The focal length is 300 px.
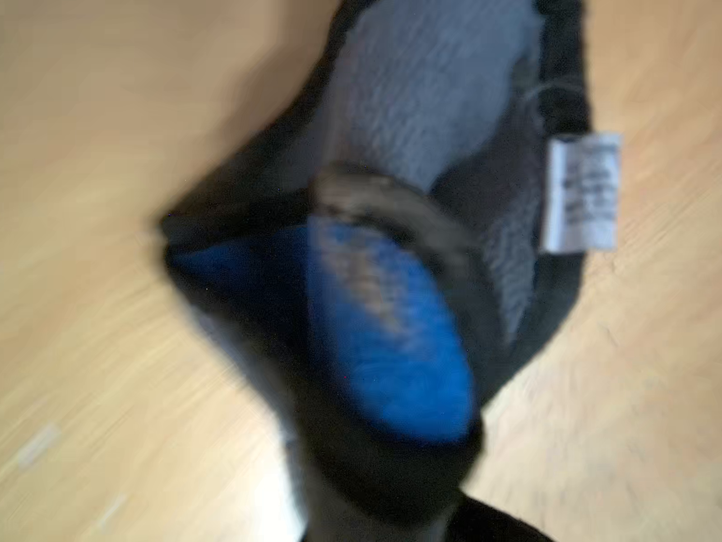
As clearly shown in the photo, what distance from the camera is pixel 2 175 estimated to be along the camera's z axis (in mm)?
120

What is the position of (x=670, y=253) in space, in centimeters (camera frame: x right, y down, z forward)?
(13.7, -0.7, 13.8)

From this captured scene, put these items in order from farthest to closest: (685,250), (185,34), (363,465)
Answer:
(685,250)
(185,34)
(363,465)

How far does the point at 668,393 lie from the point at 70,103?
0.290 m

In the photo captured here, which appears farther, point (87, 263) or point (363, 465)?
point (87, 263)

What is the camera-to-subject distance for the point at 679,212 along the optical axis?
0.135m

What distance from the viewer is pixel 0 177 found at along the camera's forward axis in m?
0.120

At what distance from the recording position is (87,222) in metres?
0.124

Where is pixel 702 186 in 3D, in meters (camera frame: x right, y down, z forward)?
(0.147, -0.034, 0.134)

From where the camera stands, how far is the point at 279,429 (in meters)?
0.140

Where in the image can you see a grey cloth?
[423,94]

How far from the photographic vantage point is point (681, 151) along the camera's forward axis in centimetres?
13.0

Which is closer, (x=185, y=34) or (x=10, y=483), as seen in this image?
(x=185, y=34)

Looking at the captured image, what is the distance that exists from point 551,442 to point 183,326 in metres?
0.180

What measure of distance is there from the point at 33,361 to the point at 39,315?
20 mm

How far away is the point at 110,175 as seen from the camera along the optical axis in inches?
4.78

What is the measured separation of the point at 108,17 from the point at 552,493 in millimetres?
277

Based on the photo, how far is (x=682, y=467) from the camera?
156 millimetres
